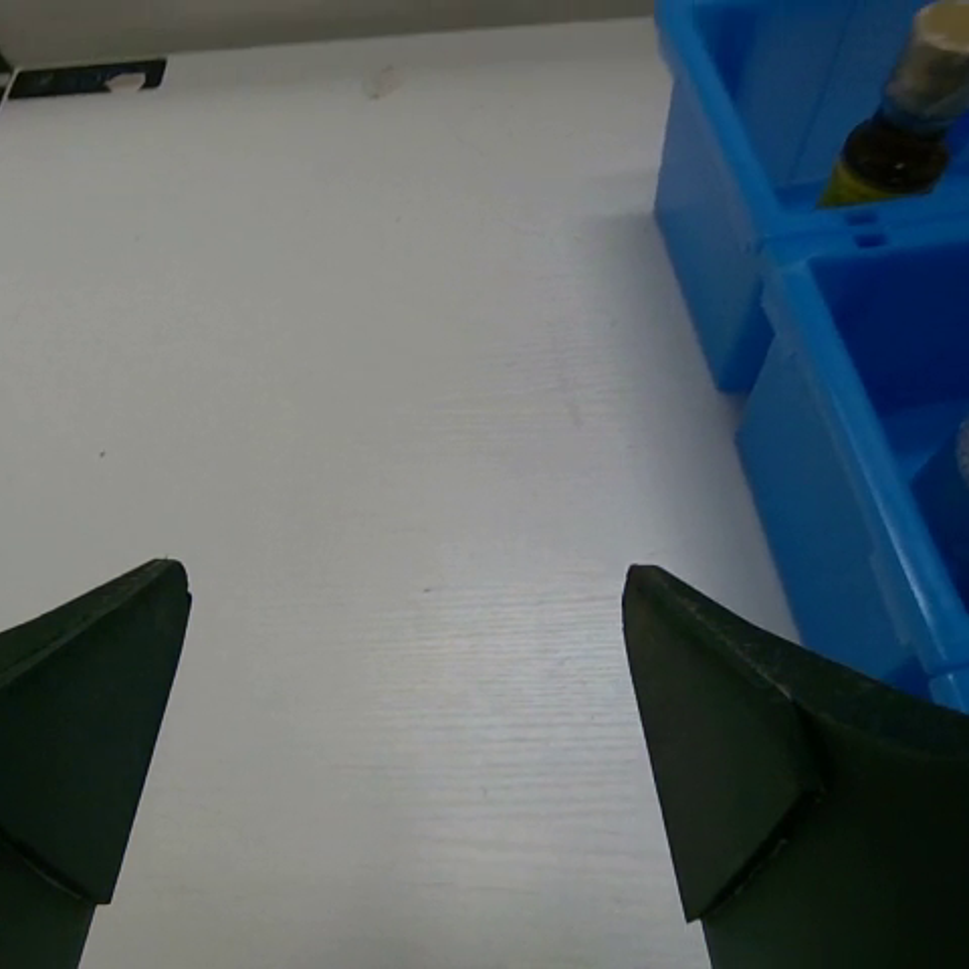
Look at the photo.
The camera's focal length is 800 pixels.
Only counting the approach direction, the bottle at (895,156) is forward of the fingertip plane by 19.3 centimetres.
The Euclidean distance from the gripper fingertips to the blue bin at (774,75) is 35.2 centimetres.
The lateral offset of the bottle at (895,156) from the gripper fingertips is 17.3 centimetres right.
